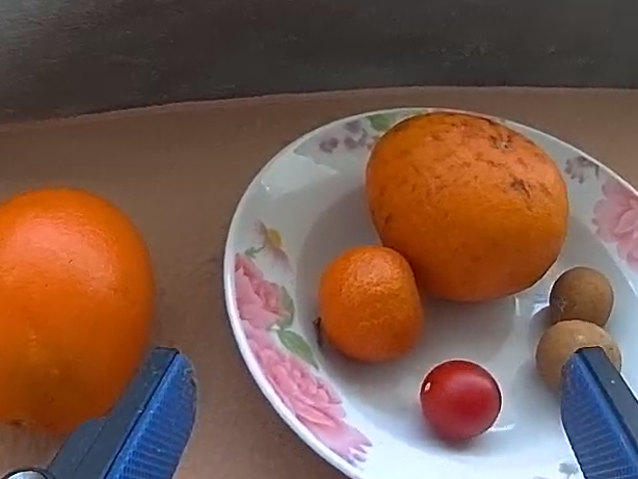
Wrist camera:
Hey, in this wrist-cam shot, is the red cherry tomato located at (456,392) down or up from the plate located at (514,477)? up
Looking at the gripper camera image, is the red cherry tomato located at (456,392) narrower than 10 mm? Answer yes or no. no
